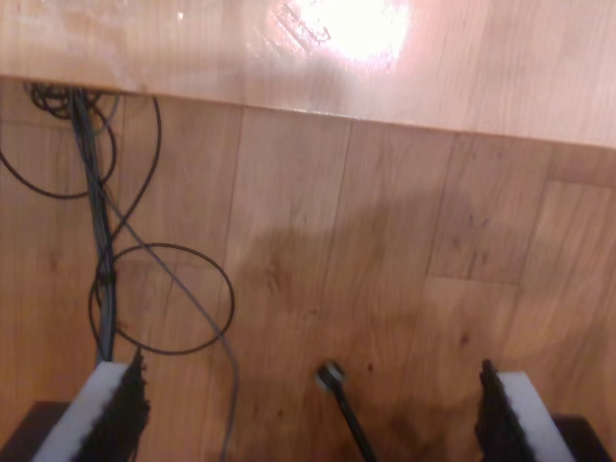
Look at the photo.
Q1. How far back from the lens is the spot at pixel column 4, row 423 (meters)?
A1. 0.959

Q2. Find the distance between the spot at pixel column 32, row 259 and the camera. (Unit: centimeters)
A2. 99.2

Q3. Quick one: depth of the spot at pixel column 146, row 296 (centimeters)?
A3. 102.9

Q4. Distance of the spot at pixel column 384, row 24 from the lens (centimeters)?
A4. 29.9

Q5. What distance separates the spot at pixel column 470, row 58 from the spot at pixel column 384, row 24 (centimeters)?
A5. 4.8

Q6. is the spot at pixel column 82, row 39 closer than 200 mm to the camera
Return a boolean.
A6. False

